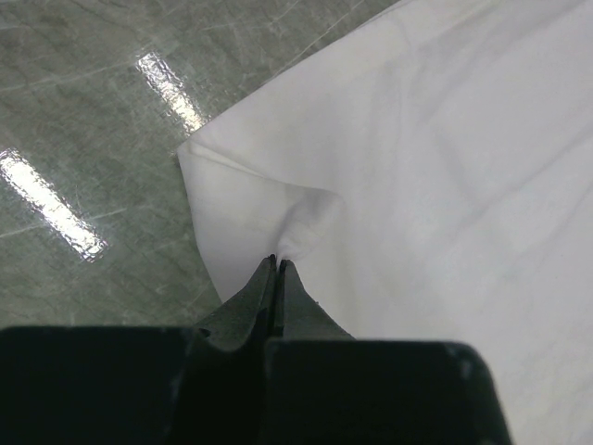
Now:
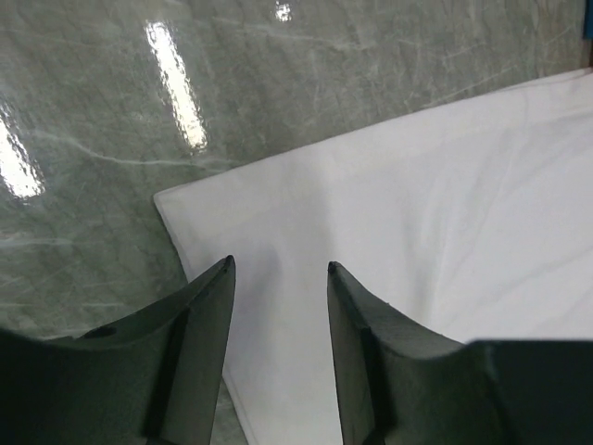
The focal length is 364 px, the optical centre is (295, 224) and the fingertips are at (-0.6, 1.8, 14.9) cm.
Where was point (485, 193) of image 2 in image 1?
[385, 139]
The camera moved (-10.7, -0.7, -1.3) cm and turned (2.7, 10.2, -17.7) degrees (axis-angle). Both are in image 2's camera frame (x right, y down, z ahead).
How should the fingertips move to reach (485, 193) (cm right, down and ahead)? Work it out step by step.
In image 1: (385, 139)
Lens distortion: small
With the camera's turn undone = (385, 139) rotated by (-2.7, -10.2, 17.7) degrees = (337, 179)
Shift in x = 337 − 485 = -148 px
Pixels from centre = 337 − 295 = 42 px
Depth = (focal length × move right − pixels from centre × move ahead) / shift = (364 × (-10.7) − 42 × (-1.3)) / (-148) = (-3894.8 − (-54.6)) / (-148) = -3840.2 / (-148) = 25.9 cm
Right of the camera ≈ 13.7 cm
Down from the camera ≈ -2.3 cm
From the fingertips = (right, down, depth) − fingertips = (13.7, -2.3, 25.9) − (-0.6, 1.8, 14.9) = (14.3, -4.1, 11.0) cm
Would the fingertips close on that exact spot? no
